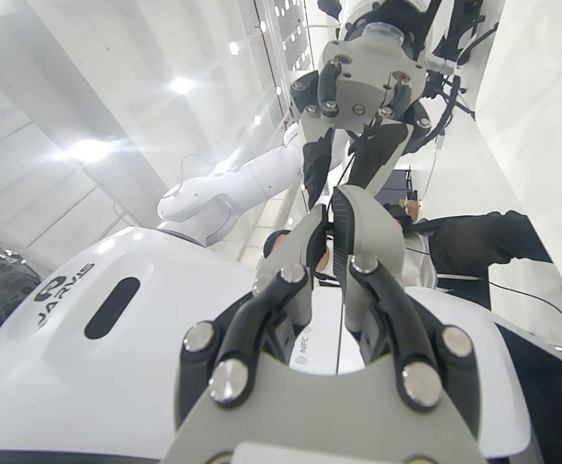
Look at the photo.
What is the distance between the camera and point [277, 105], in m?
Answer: 5.96 metres
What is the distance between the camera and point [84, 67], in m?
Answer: 3.57 metres
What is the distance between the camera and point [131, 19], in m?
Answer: 3.71 metres
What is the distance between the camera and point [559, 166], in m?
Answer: 0.20 metres
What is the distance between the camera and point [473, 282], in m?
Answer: 0.89 metres
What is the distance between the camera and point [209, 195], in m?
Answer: 0.52 metres
